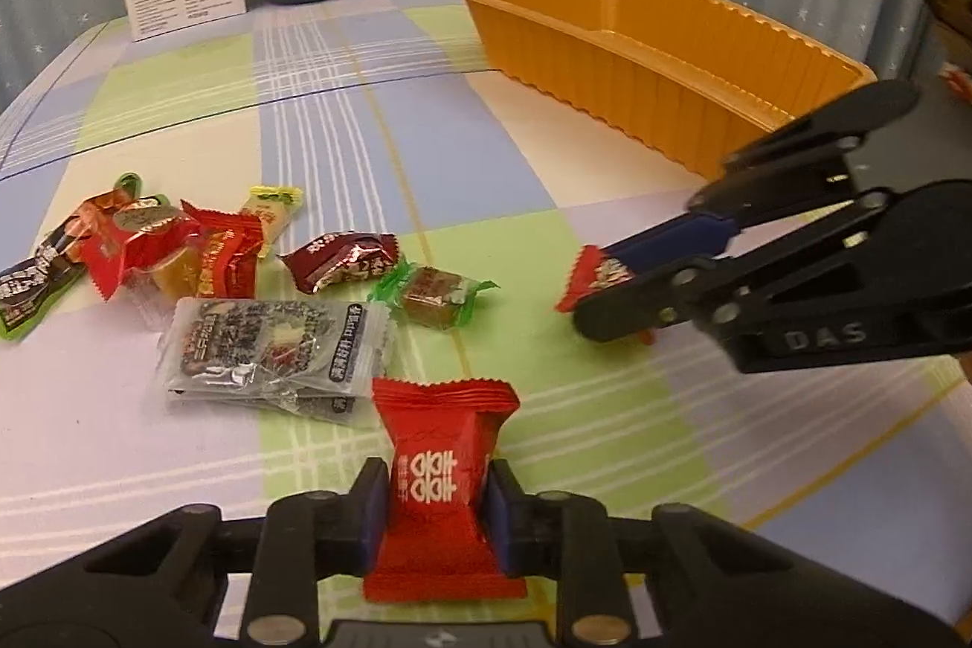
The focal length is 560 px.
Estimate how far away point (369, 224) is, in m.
0.26
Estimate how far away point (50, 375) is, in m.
0.20
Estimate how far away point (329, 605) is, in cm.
14.4
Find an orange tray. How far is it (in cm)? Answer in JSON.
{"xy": [625, 51], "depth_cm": 25.8}
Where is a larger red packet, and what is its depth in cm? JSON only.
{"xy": [435, 552], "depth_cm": 13.3}
